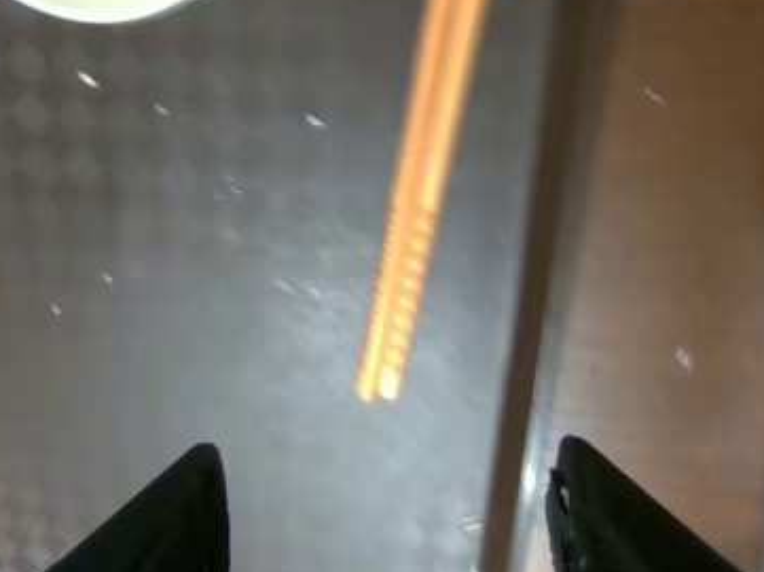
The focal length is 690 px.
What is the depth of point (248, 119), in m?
0.226
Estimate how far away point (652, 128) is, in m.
0.208
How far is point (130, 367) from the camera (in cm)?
26.8
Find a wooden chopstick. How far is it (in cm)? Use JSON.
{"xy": [405, 234], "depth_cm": 23.1}
